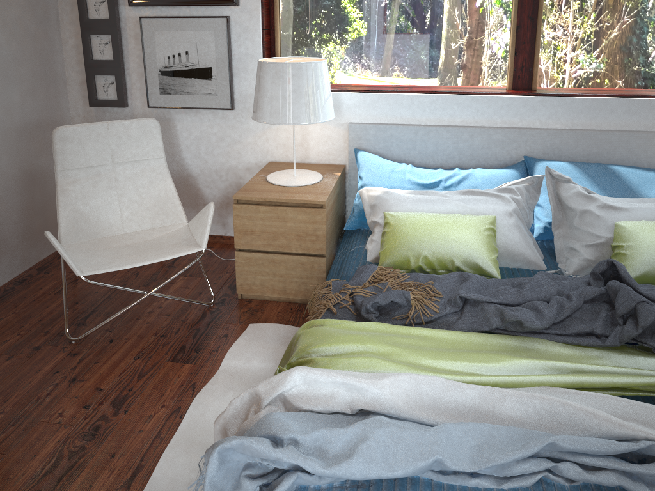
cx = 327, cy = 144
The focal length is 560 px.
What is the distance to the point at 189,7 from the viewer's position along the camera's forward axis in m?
3.00

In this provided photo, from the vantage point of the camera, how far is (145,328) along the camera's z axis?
2393mm

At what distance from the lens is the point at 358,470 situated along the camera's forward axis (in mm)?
1188

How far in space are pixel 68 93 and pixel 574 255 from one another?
2790 millimetres

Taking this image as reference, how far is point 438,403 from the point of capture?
4.64ft

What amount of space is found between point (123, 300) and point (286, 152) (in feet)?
3.64

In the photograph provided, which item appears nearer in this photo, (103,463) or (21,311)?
(103,463)

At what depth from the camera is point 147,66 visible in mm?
3081

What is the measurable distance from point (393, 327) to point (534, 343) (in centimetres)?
41

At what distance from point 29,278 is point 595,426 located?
2.66 metres

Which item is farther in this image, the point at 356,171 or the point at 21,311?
the point at 356,171

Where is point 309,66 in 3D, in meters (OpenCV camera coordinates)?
(-0.08, -0.35, 2.51)

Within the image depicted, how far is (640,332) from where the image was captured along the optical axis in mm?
1562

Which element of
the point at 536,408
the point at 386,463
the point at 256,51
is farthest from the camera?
the point at 256,51

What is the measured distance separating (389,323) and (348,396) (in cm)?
42

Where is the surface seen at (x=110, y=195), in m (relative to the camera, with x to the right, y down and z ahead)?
(-1.06, 0.25, 2.72)

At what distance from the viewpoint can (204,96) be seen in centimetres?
307

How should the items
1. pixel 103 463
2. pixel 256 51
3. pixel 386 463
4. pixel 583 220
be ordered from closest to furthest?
pixel 386 463
pixel 103 463
pixel 583 220
pixel 256 51

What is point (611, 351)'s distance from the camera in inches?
62.3

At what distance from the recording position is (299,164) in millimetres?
3029

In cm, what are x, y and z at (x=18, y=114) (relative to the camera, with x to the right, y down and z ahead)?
(-158, -15, 286)

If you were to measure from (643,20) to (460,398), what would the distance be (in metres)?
2.20

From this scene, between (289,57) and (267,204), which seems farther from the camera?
(289,57)
